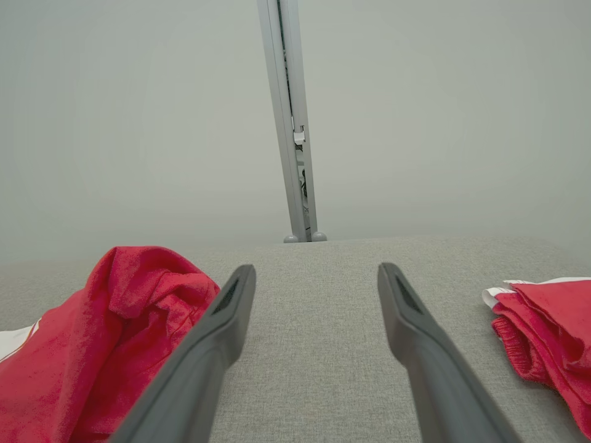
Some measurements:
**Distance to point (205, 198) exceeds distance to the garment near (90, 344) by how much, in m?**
I'd say 0.572 metres.

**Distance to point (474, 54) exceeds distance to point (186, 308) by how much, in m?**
I'd say 0.362 metres.

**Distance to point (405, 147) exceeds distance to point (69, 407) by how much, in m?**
I'd say 0.488 metres.

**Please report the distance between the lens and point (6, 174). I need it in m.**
0.790 metres from the camera.

